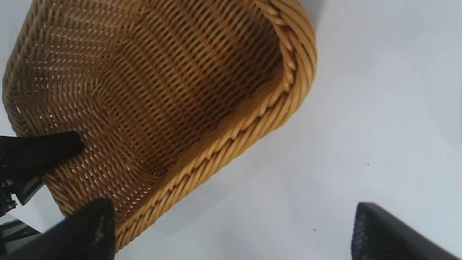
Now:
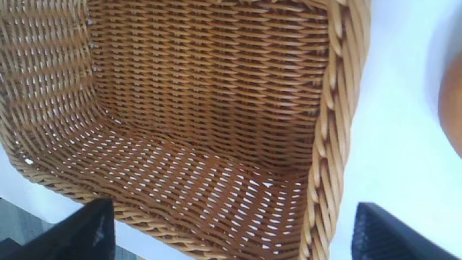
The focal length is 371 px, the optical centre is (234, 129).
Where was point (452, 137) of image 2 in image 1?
out of view
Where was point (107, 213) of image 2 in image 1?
on the gripper
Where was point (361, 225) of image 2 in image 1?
on the gripper
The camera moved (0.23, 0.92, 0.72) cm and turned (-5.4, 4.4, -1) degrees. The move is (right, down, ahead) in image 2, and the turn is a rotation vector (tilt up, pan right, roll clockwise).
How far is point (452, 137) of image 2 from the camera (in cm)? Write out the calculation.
Match in image 1: out of view, so can't triangulate
Estimated depth ≈ 19.1 cm
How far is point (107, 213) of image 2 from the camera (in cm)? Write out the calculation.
Match in image 1: it moves with the camera, so can't triangulate
Estimated depth ≈ 11.3 cm
